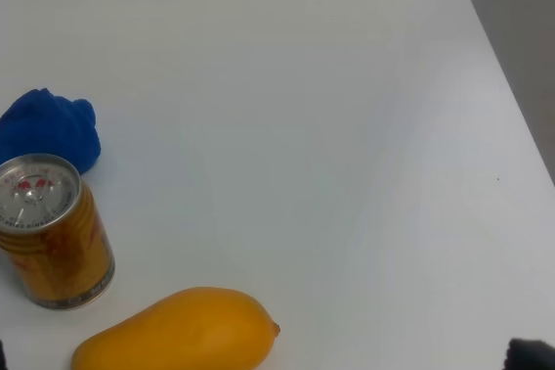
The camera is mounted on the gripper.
Seen by the camera, which item is not farther left, the mango at (x=199, y=339) or the can at (x=34, y=202)? The mango.
Trimming a strip off just one side edge, which side, right or left, would you crop to cut out the mango at (x=199, y=339) but keep the can at (x=34, y=202)? Right.
